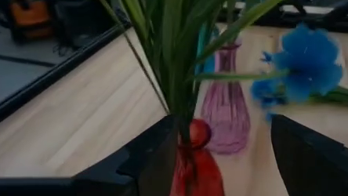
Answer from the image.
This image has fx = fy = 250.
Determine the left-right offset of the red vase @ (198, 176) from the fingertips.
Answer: Probably 0.6 inches to the left.
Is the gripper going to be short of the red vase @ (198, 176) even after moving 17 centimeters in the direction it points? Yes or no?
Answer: No
